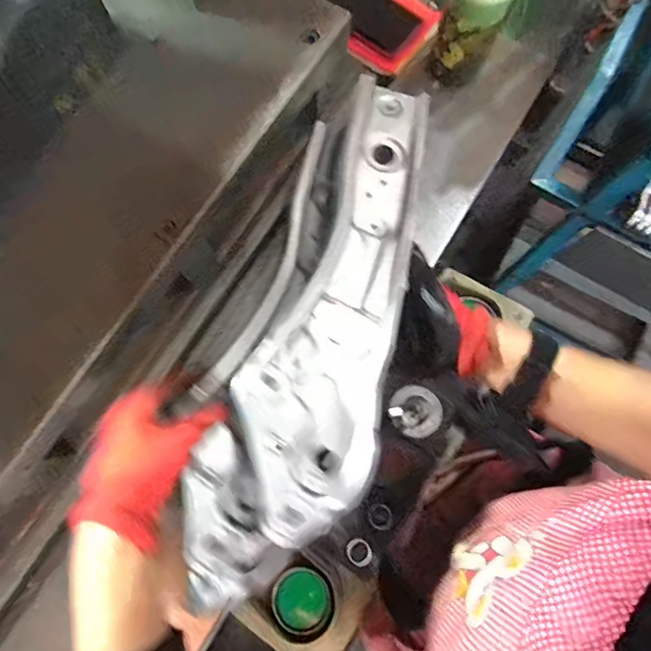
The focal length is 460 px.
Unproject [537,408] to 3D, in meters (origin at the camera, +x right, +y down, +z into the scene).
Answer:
(0.178, 0.069, 0.384)

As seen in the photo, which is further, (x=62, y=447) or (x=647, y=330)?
(x=647, y=330)

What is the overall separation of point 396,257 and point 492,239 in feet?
3.981

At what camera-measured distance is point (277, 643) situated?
564mm

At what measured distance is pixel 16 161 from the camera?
37.7cm

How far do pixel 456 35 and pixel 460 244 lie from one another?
1.061m

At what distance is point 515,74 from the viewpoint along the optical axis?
0.630m

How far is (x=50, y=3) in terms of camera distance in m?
0.358

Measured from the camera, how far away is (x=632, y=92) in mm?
1001

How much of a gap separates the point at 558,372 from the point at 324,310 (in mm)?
196

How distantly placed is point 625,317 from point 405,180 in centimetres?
127.7

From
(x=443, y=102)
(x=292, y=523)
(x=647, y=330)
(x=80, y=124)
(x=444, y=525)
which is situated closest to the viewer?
(x=292, y=523)

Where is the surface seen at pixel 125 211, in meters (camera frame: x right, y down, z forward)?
(-0.193, -0.110, 0.443)

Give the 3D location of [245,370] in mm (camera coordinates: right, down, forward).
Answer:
(-64, 35, 365)

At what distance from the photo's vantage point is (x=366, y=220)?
0.433 metres

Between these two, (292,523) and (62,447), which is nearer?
(292,523)

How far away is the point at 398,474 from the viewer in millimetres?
600

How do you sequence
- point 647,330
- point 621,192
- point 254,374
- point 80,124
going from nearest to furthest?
point 254,374 < point 80,124 < point 621,192 < point 647,330

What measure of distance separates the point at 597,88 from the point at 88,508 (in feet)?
3.782

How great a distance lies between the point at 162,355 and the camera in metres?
0.479

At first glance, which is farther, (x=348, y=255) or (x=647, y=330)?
(x=647, y=330)

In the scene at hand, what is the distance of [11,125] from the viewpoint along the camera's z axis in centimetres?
36.6

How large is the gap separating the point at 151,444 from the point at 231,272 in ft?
0.852
